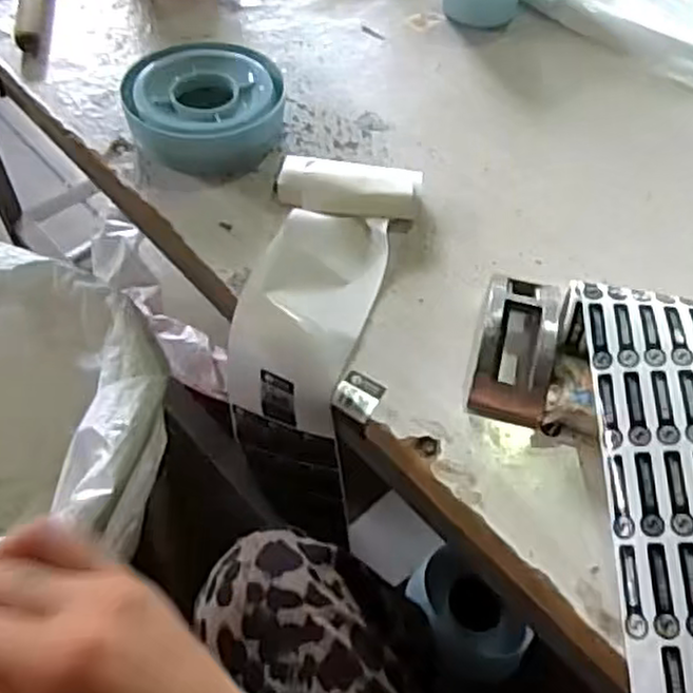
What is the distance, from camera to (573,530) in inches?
20.72

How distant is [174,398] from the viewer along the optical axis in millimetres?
1021

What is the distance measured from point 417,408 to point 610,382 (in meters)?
0.143

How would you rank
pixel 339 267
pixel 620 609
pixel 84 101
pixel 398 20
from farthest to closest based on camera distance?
1. pixel 398 20
2. pixel 84 101
3. pixel 339 267
4. pixel 620 609

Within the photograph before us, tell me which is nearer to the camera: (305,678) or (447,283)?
(305,678)

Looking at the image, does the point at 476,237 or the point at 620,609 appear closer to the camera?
the point at 620,609

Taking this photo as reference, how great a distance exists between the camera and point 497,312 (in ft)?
1.912

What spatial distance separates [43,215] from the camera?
1.299m

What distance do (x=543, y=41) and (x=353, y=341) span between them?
47.3 centimetres

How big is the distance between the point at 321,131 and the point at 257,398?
0.957 ft

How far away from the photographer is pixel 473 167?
726 millimetres

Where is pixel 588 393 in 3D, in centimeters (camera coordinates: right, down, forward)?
(18.0, 3.3, 55.2)

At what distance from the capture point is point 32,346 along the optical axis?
78.9cm

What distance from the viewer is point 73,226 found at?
134.8cm

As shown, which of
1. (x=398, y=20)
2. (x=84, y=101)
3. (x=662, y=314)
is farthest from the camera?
(x=398, y=20)

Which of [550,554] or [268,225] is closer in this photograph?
[550,554]

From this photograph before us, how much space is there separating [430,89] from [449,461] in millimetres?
440

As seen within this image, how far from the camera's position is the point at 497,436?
561 mm

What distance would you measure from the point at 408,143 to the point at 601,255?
0.742 feet

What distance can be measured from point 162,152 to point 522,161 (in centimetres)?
35.5

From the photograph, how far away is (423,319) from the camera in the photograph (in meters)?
0.622

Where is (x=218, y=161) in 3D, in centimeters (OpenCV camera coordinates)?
(-12.1, -17.9, 70.5)

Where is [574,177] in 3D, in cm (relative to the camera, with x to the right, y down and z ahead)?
(23.0, -17.0, 71.9)
